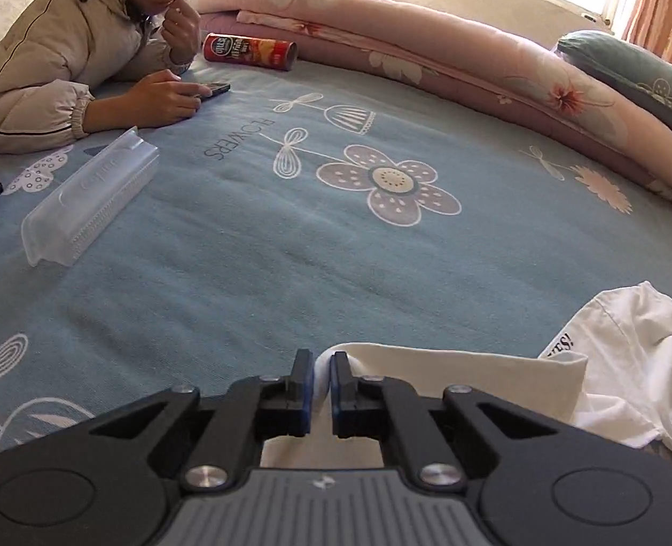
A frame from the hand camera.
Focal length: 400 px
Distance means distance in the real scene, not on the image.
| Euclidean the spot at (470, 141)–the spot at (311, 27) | 502 mm |
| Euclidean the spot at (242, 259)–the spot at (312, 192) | 133 mm |
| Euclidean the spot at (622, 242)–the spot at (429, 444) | 609 mm |
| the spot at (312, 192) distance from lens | 435 mm |
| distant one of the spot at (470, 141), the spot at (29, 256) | the spot at (470, 141) |
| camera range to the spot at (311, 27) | 828 mm |
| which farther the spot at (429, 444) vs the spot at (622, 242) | the spot at (622, 242) |
